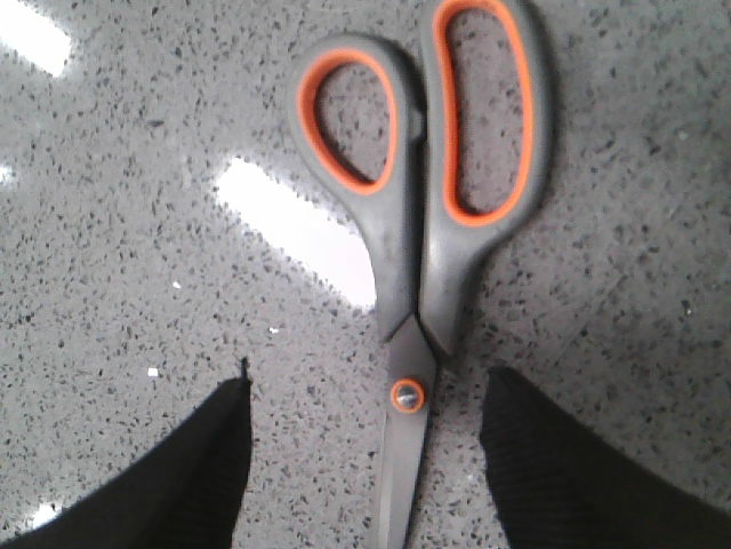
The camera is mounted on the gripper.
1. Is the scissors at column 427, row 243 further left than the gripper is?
no
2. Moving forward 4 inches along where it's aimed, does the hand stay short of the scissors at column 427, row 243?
no
